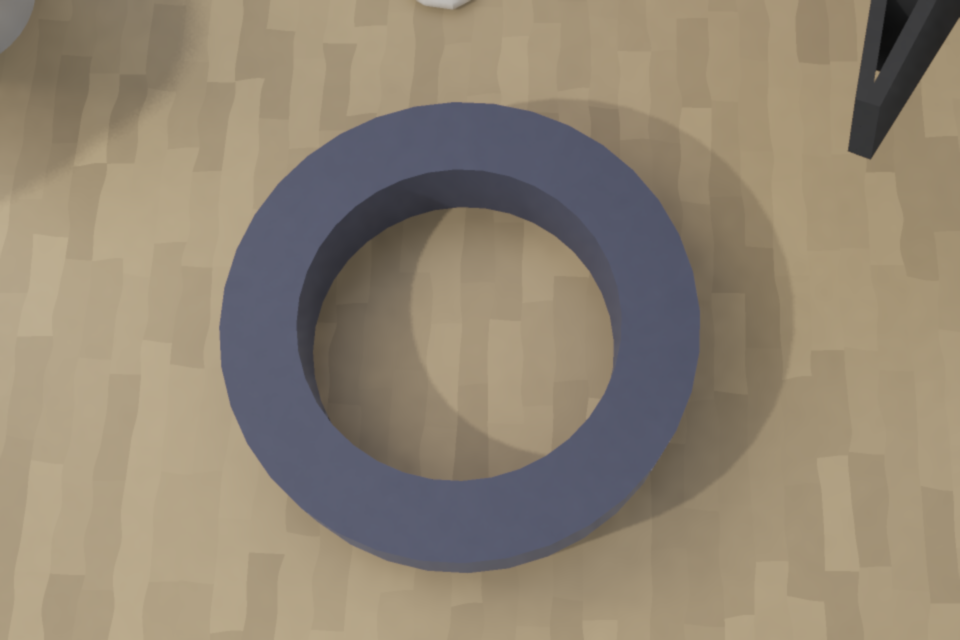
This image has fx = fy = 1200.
How far does the camera sit from point [499, 412]?
Options: 661 mm | 297 mm | 443 mm | 985 mm
297 mm
How far does the camera sit from point [74, 121]?
Options: 324 mm | 517 mm
324 mm
How far does the camera sit from point [846, 158]?
Options: 645 mm | 314 mm | 1323 mm
314 mm
How far does the camera sit from point [560, 143]?
Options: 203 mm | 292 mm
292 mm
